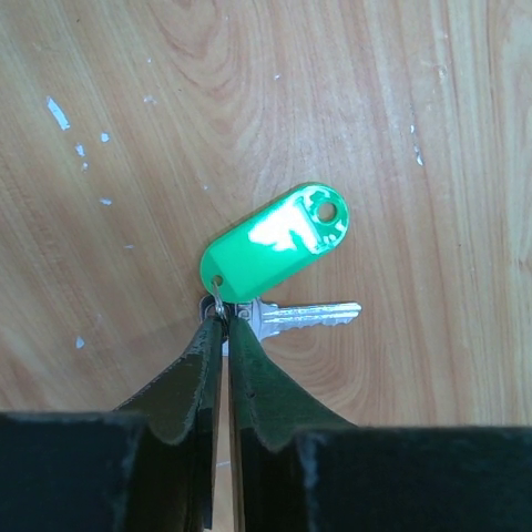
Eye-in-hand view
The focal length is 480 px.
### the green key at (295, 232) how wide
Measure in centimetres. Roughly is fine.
2 cm

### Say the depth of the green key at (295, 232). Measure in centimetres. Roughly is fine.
14 cm

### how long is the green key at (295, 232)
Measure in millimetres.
49 mm

